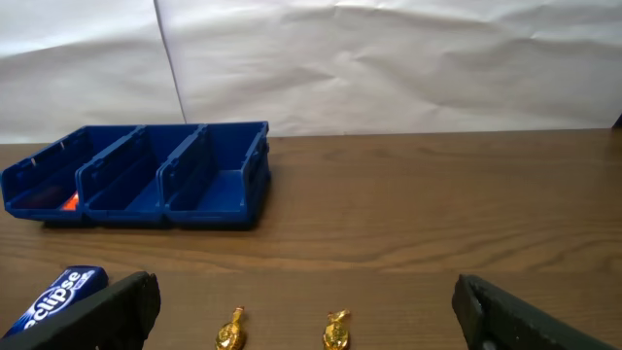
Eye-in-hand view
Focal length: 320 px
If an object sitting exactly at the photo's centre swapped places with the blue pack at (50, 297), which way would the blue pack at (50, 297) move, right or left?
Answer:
right
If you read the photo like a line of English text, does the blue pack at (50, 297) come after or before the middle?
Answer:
before
